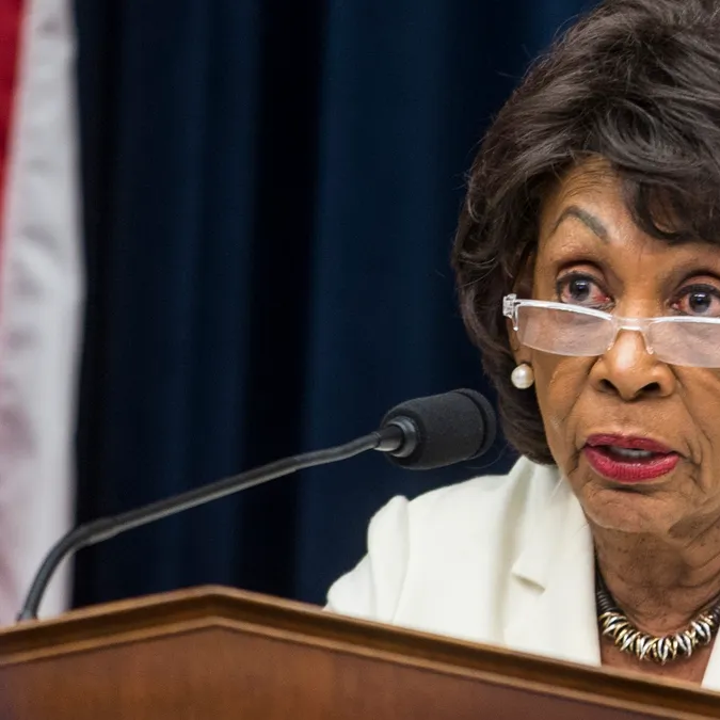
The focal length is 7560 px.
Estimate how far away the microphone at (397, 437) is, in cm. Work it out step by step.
Opposite edges: (33, 578), (494, 409)
True span parallel to the image plane ≈ 23.8 cm
Span in pixels = √((494 - 33)² + (578 - 409)²) = 491 px
Distance from the camera = focal length × true span / span in pixels = 7560 × 23.8 / 491 = 366.5 cm
